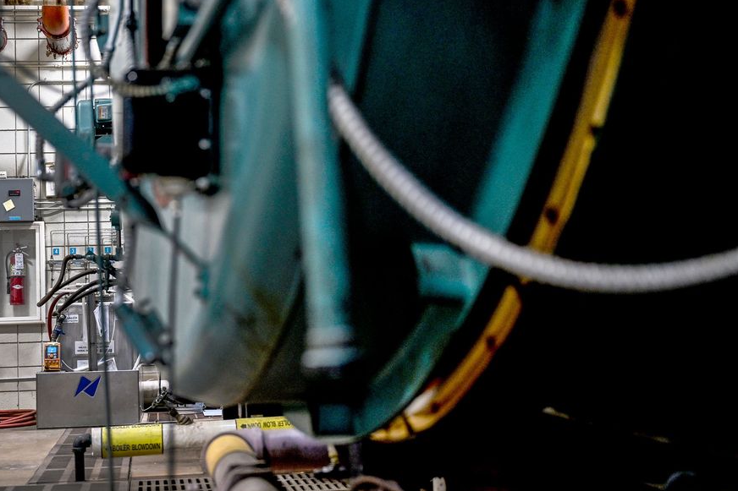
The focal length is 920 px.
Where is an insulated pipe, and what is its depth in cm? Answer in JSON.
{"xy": [206, 431], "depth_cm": 486.2}
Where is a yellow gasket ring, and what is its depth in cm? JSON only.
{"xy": [561, 186], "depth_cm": 243.1}
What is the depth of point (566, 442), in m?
3.04
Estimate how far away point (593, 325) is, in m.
2.59
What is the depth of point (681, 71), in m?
2.38
